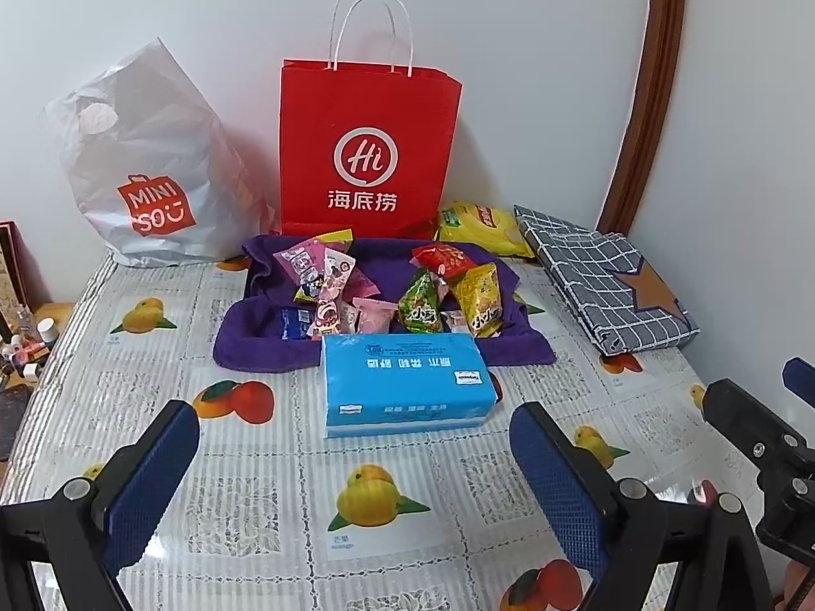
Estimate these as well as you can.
Q: Does the blue tissue pack measure wider than 2 inches? True or false?
A: True.
Q: which way does the white plastic bag at (151, 166) need to move to get to the red paper bag at (367, 135)? left or right?
A: right
Q: Which horizontal direction in the frame leads the yellow chip bag at (478, 295) to the white plastic bag at (151, 166)?
A: left
Q: To bring the blue tissue pack to the white plastic bag at (151, 166), is the motion to the right or to the left in the image?
A: left
Q: Look at the purple cloth tray at (248, 342): is the yellow chip bag at (478, 295) to its left or its right in the photo?
A: right
Q: Which direction on screen, down or up, brings the purple cloth tray at (248, 342) to the red paper bag at (367, 135)?
A: up
